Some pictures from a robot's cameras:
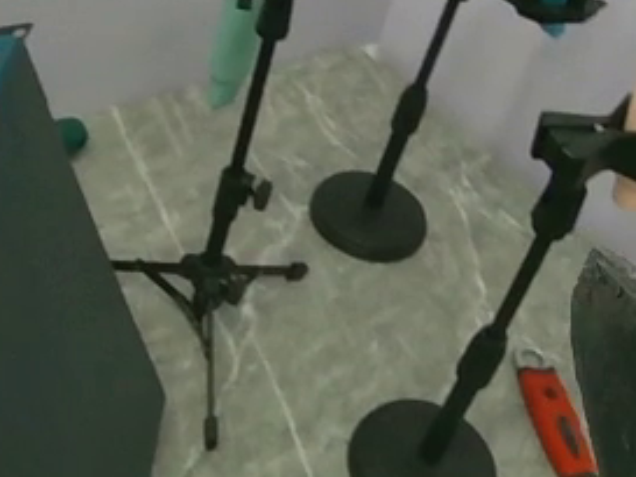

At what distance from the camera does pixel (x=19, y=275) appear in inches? 19.0 inches
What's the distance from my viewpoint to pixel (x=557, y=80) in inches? 40.1 inches
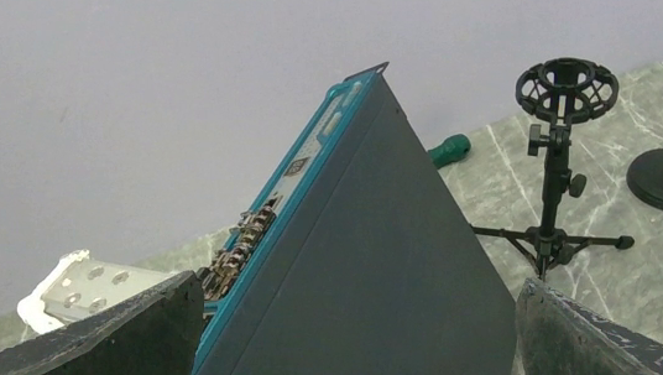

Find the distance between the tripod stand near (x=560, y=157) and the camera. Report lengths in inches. 18.0 inches
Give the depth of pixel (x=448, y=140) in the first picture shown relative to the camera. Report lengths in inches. 41.7 inches
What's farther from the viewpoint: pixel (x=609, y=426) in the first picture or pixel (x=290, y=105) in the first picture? Pixel (x=290, y=105) in the first picture
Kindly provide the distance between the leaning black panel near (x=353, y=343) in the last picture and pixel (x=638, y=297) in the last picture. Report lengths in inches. 15.1 inches
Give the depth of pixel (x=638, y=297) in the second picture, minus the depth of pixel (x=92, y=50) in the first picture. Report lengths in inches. -14.4 inches
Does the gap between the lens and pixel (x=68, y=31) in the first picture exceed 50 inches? No
